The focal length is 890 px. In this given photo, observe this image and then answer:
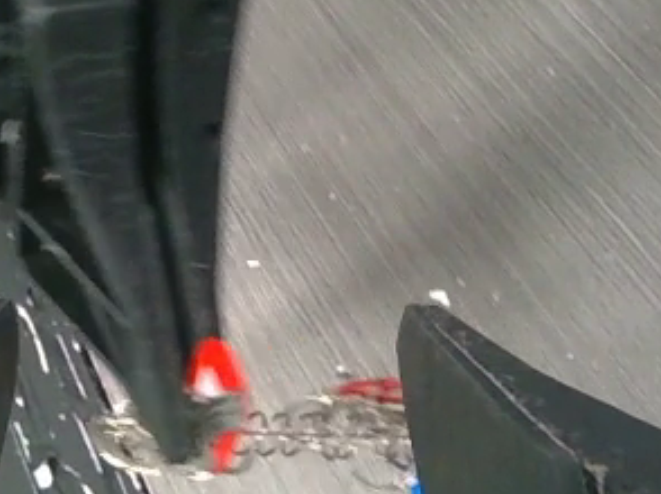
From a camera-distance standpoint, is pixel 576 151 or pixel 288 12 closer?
pixel 576 151

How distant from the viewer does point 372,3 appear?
517 mm

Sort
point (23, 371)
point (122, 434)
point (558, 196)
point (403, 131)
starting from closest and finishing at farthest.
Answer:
point (122, 434) < point (558, 196) < point (403, 131) < point (23, 371)

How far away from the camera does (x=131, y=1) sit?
0.19 m

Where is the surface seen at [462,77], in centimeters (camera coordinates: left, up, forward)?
(-7.0, 9.2, 48.8)

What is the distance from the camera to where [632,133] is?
45.2cm

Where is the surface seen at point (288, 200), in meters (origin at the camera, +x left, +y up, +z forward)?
(0.024, 0.026, 0.501)

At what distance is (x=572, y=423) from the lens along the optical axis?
0.10 m

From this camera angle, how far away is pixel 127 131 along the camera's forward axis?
202 millimetres

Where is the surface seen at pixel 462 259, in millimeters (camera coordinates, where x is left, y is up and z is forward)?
(-66, -6, 463)

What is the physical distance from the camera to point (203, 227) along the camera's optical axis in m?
0.22

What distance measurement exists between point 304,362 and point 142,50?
0.29 metres

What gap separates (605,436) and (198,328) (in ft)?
0.46

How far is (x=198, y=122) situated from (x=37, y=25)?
0.159ft

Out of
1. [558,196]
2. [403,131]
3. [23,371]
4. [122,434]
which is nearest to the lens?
[122,434]

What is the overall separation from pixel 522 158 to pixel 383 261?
0.291 feet

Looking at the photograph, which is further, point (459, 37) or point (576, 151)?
point (459, 37)

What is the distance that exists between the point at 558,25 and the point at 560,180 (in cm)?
8.6

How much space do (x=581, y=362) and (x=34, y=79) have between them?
1.046 feet

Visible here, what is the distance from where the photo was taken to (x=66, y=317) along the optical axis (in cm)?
24.3

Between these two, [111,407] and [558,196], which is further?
[111,407]

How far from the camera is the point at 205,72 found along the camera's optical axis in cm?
20.7

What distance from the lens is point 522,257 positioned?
1.487ft
